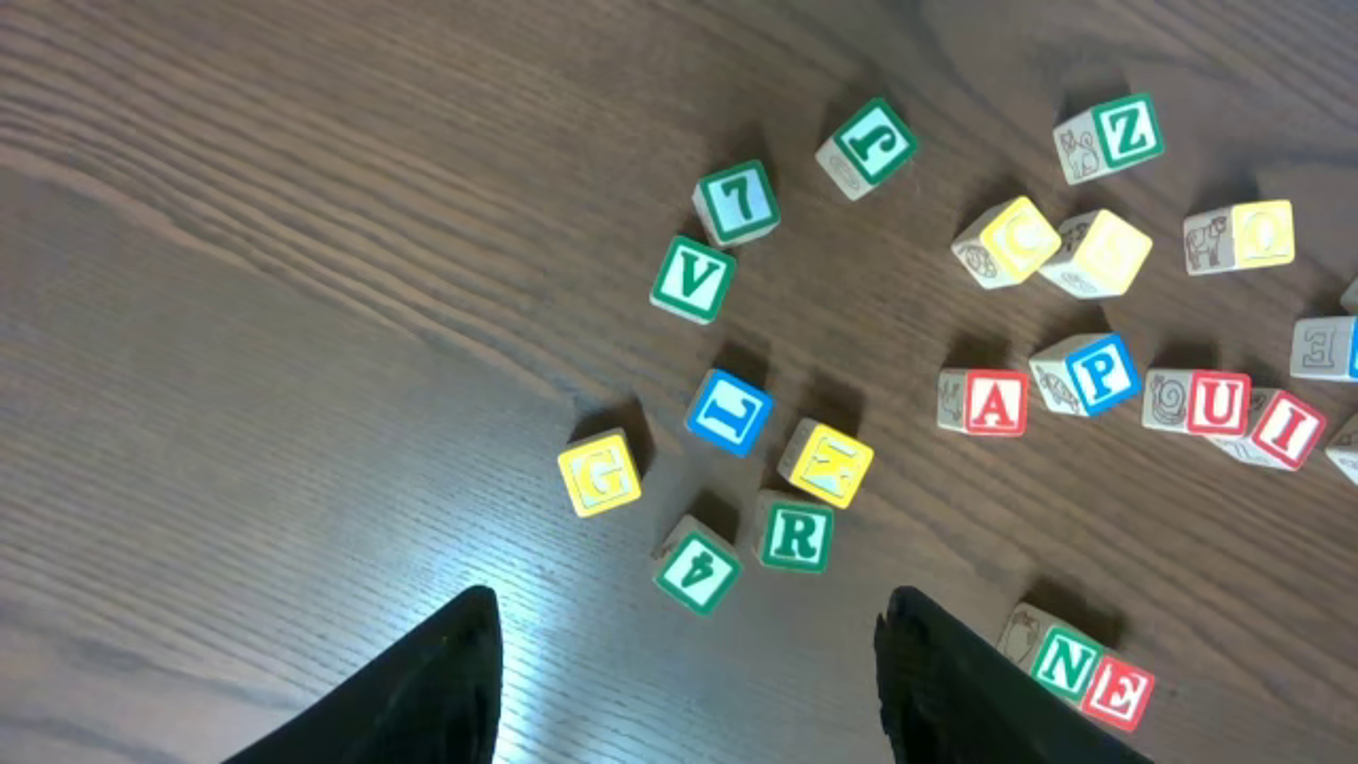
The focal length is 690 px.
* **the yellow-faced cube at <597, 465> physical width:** 3cm
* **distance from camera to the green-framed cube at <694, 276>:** 30cm
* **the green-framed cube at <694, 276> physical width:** 3cm
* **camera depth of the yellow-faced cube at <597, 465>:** 30cm
